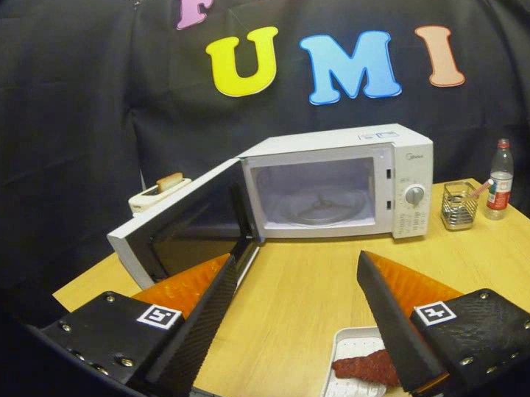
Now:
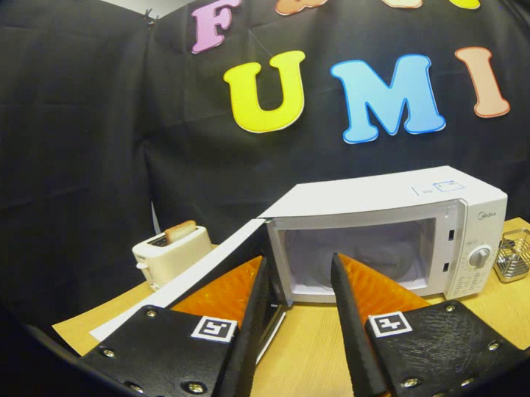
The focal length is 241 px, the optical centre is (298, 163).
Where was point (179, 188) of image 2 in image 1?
[165, 151]
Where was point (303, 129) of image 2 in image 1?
[275, 93]
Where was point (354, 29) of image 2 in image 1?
[323, 8]
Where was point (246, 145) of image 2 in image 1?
[225, 108]
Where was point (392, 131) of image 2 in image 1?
[352, 95]
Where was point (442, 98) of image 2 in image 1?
[398, 68]
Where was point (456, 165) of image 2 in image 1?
[406, 124]
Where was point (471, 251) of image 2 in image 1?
[406, 189]
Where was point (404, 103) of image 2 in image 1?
[364, 71]
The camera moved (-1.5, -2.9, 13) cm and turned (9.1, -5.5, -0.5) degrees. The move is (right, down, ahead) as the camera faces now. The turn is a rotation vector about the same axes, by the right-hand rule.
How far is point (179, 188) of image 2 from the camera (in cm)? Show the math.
Match in image 1: (165, 151)
Lens distortion: too large to triangulate
Estimated depth ≈ 87.0 cm
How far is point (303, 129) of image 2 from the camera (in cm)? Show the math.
Match in image 1: (275, 93)
Lens distortion: too large to triangulate
Estimated depth ≈ 77.4 cm
